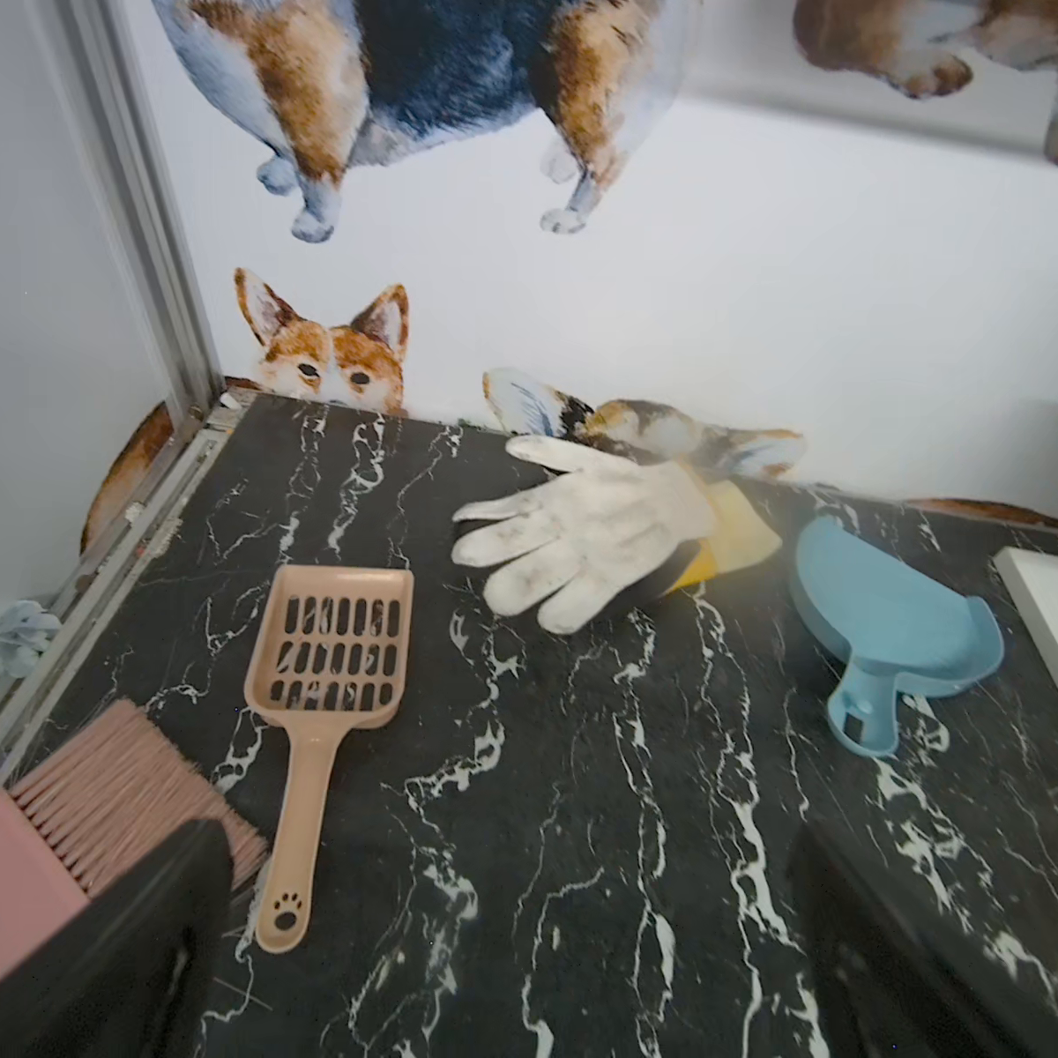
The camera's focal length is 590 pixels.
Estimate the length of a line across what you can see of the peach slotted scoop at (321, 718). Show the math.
Actual span ≈ 18.9 cm
Edge pixels: (303, 936), (335, 567)
Apparent span = √((335 - 303)² + (936 - 567)²) = 370 px
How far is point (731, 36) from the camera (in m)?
0.349
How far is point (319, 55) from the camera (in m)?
0.383
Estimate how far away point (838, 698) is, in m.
0.355
